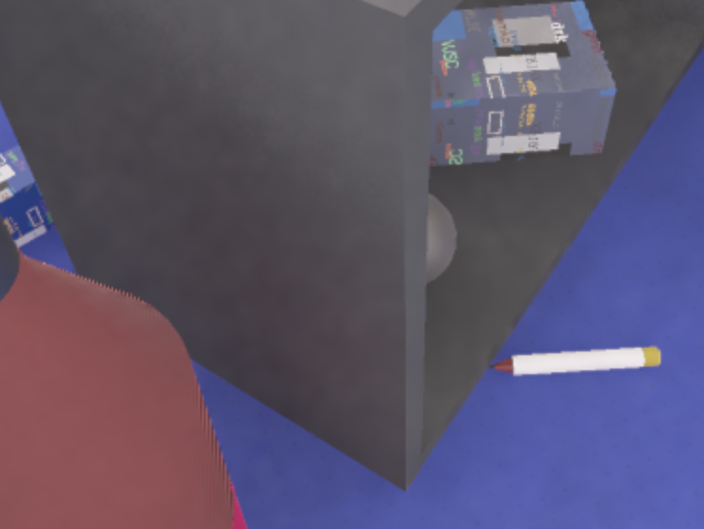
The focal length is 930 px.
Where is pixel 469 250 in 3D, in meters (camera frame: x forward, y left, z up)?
(0.565, -0.071, 0.009)

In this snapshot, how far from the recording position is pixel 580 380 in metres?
0.524

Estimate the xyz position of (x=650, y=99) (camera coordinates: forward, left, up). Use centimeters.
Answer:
(63.9, -20.7, 11.5)

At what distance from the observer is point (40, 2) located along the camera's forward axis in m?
0.360

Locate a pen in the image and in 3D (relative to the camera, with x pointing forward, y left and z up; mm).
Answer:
(580, 361), at (521, -127, -54)

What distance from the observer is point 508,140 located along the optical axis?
594 mm

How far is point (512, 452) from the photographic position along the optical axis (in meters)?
0.500

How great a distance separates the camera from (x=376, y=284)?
35.8cm

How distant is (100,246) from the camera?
505 mm

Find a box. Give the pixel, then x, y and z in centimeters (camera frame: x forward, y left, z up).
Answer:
[518,84], at (56.9, -10.3, 11.1)

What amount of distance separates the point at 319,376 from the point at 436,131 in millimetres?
203

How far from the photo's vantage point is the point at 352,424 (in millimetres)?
469

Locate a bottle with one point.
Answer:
(55, 450)

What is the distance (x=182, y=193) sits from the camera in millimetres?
403
